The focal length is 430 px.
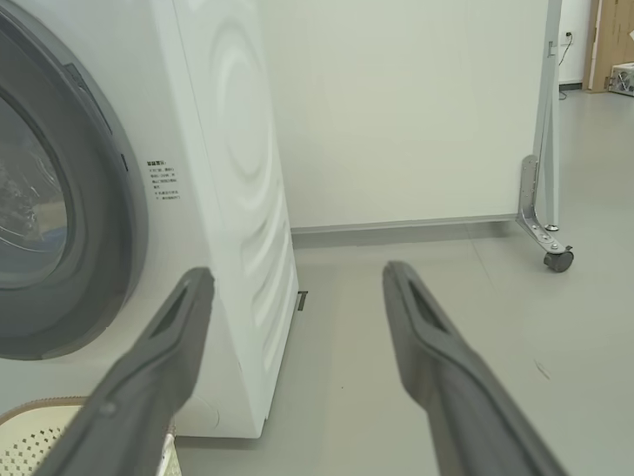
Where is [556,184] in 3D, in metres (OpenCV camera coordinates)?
(0.617, -0.138, 1.128)

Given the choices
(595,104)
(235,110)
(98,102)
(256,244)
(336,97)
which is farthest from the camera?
(595,104)

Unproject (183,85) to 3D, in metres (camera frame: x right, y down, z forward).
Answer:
(-0.137, -0.156, 0.427)

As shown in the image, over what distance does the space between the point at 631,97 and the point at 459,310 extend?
7.826 feet

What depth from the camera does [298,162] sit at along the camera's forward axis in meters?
1.107

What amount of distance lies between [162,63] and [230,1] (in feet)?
0.742

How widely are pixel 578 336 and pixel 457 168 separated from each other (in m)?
0.469

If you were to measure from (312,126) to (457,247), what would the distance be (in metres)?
0.495

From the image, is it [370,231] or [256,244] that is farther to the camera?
[370,231]

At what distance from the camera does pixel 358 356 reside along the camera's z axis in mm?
824

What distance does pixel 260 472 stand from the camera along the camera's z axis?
2.052 feet

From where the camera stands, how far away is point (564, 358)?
2.525 feet

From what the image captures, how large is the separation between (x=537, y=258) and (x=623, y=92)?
2161 millimetres

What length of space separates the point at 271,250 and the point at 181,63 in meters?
0.381

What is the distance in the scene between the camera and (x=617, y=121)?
2.049 metres

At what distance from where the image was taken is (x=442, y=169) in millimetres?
1094

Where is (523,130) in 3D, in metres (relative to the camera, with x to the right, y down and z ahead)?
(0.494, -0.258, 1.041)

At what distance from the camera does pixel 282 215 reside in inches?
32.89

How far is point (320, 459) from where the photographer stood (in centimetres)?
63.8

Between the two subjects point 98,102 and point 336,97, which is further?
point 336,97

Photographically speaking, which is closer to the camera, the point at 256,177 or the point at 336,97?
the point at 256,177

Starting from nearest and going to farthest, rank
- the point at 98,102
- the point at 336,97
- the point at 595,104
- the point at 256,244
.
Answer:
the point at 98,102, the point at 256,244, the point at 336,97, the point at 595,104

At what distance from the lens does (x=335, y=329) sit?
903 mm
